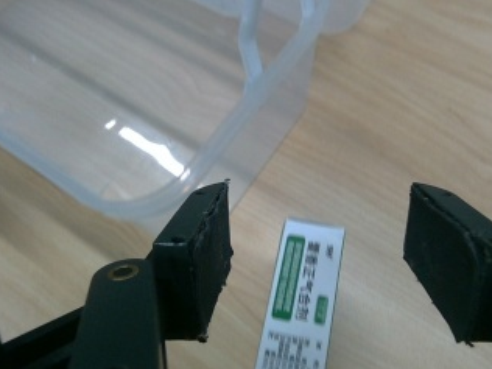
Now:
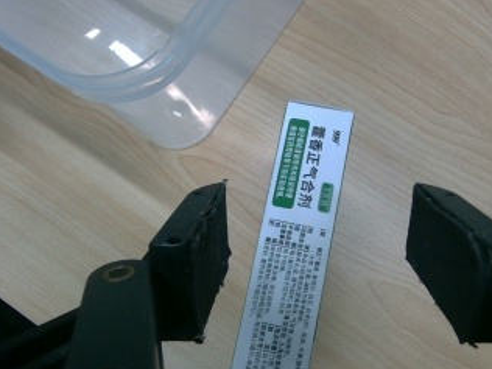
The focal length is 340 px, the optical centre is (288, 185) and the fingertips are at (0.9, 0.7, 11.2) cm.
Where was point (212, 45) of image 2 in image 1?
[226, 158]
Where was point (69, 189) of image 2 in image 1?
[77, 288]
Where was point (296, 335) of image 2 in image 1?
out of view
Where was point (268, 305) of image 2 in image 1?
out of view
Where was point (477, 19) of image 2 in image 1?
[454, 128]
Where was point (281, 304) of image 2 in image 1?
out of view
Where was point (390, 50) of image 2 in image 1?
[379, 156]
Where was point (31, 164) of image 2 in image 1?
[45, 263]
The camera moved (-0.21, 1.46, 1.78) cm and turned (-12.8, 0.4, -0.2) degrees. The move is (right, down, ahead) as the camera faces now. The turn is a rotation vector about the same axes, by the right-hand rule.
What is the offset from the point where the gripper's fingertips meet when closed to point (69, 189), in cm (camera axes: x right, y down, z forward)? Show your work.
In image 1: (77, 288)
Lens distortion: small
With the camera's turn undone = (77, 288) rotated by (12.8, -0.4, 0.2) degrees = (82, 209)
Parallax in y = 209 - 189 = 20 px
Pixels from centre = 209 - 185 = 24 px
Depth = (focal length * move down - pixels from centre * move ahead) / parallax = (340 * 1.46 - 24 * 1.78) / 20 = (496.4 - 42.72) / 20 = 453.68 / 20 = 22.7 cm
Right of the camera ≈ -14.9 cm
Down from the camera ≈ 0.3 cm
From the fingertips = (right, down, depth) - fingertips = (-14.9, 0.3, 22.7) - (0.9, 0.7, 11.2) = (-15.8, -0.4, 11.5) cm
Would closing now pinch that exact spot? no
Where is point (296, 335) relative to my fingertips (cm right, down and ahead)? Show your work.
In image 1: out of view, so can't triangulate
Estimated depth ≈ 11.8 cm
Right of the camera = (x - centre x) * depth / focal length = (296 - 288) * 11.8 / 340 = 0.3 cm
Down from the camera = (y - centre y) * depth / focal length = (335 - 185) * 11.8 / 340 = 5.2 cm
From the fingertips = (right, down, depth) - fingertips = (0.3, 5.2, 11.8) - (0.9, 0.7, 11.2) = (-0.6, 4.5, 0.6) cm
Would closing now pinch that exact spot? no
